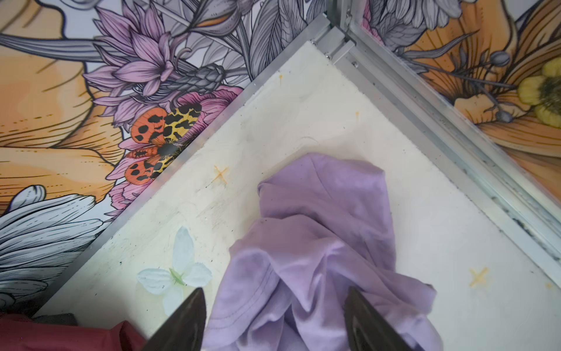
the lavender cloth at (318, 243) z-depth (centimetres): 14.9
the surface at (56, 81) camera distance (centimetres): 15.8
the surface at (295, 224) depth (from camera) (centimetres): 16.8
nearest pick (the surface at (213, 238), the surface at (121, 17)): surface at (121, 17)
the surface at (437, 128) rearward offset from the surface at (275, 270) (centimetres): 10.2
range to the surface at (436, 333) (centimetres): 12.6
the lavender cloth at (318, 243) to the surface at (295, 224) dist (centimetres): 2.7
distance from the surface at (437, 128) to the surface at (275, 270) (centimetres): 24.8
